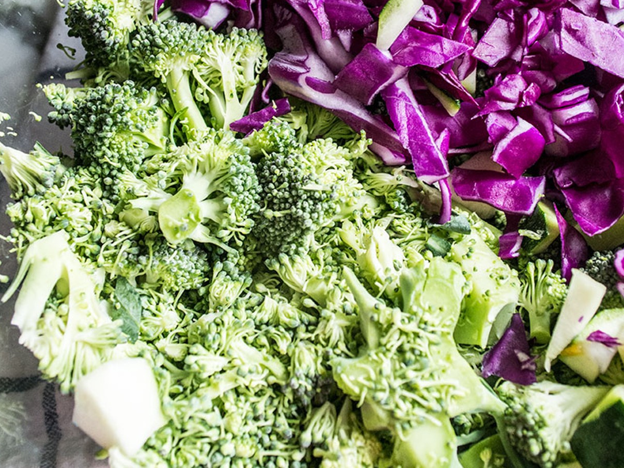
Tell me how wide the pale zucchini cube near (x=119, y=405) is.
22 mm.

What is the true length of the purple cabbage strip near (x=498, y=189), not its size in pixels?
29 mm.

Do you think the broccoli crown near (x=64, y=314) or the broccoli stem near (x=185, y=99) is closer to the camera?
The broccoli crown.

Could you tell me the width of the broccoli stem near (x=185, y=99)?
6 mm.

What is the true length of the broccoli crown near (x=64, y=314), not its size in pixels?
37 mm.

Width of the chopped red cabbage near (x=511, y=356) please.
15 mm.

Not the length, the width: how wide is the broccoli crown near (x=64, y=314)?
23 mm.

